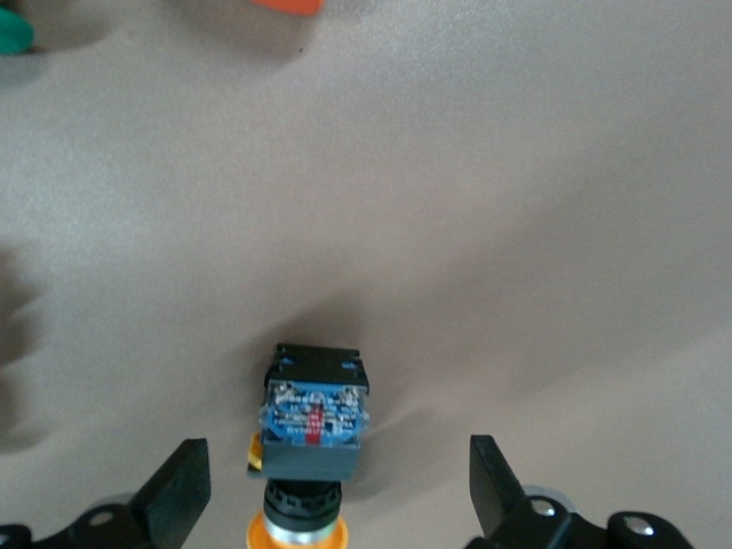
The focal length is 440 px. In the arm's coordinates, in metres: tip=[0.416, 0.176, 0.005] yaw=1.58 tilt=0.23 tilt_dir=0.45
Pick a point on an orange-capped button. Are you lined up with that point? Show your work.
Orange-capped button: pixel (310, 412)
Spot straight below the gripper: (341, 446)
Offset right in the picture ≈ -0.011 m
Offset up in the picture ≈ 0.020 m
Picture right, in the arm's axes = (cos(yaw), sin(yaw)) = (cos(1.58), sin(1.58)) = (-0.009, 1.000)
Picture up, in the arm's axes = (-sin(yaw), cos(yaw)) = (-1.000, -0.009)
Move = offset right * picture right + offset up * picture up = -0.011 * (-0.009, 1.000) + 0.020 * (-1.000, -0.009) = (-0.020, -0.011) m
Goal = tip + move = (0.416, 0.176) + (-0.020, -0.011) = (0.396, 0.165) m
Distance to move = sqrt((-0.020)^2 + (-0.011)^2) = 0.023 m
Lined up (within 0.02 m)? 0.023 >= 0.02, so no
